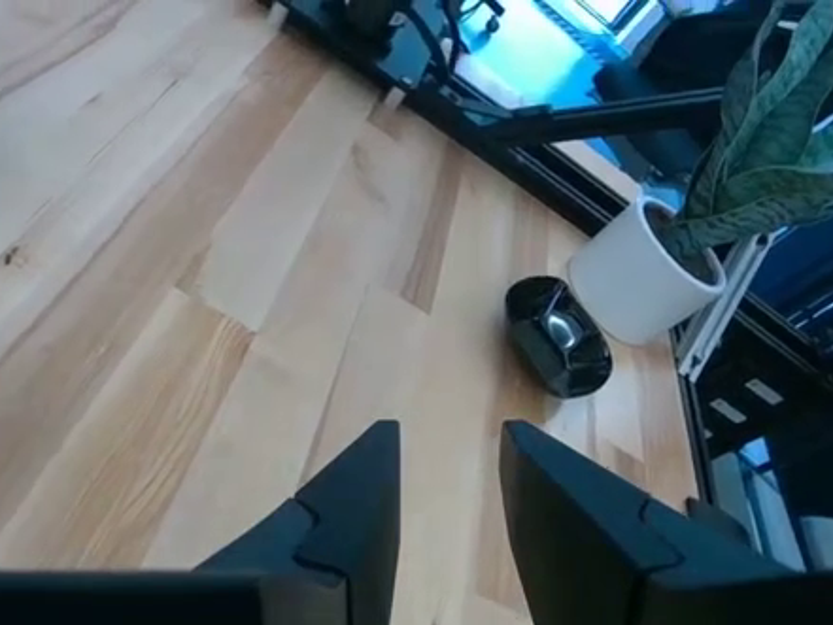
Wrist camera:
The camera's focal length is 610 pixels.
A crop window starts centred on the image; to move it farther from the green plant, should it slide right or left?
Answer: left
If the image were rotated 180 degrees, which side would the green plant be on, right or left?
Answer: left
